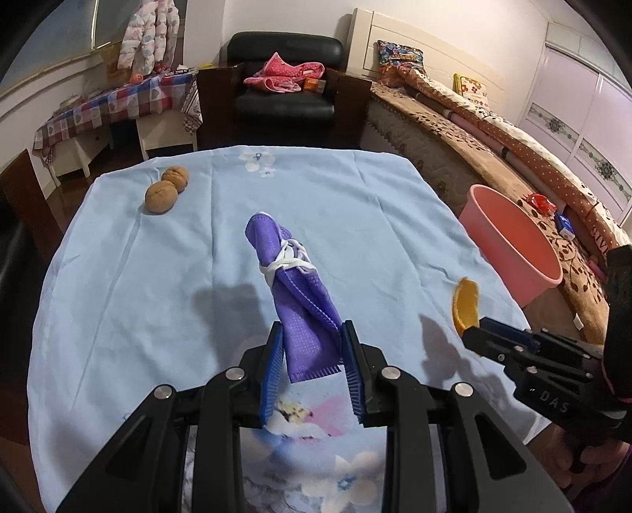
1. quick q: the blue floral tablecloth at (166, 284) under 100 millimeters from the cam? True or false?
false
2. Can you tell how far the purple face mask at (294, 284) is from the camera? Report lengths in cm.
12.0 centimeters
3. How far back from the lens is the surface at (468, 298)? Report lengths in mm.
172 millimeters
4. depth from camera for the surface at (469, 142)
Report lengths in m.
0.666 meters
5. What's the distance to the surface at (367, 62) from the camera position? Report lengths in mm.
1306 millimeters
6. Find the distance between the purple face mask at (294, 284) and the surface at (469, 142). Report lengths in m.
0.917 meters
